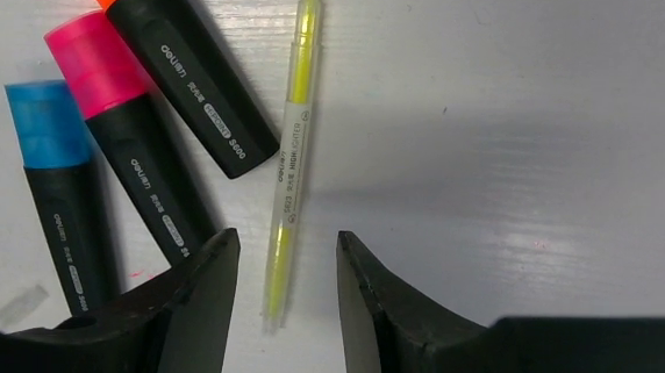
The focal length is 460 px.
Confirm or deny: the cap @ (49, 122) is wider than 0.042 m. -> No
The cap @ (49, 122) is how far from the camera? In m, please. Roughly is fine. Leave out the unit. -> 0.17
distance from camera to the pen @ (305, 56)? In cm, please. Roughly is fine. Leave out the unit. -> 16
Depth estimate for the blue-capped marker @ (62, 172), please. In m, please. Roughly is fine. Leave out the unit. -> 0.18
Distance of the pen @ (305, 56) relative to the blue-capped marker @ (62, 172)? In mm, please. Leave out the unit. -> 104
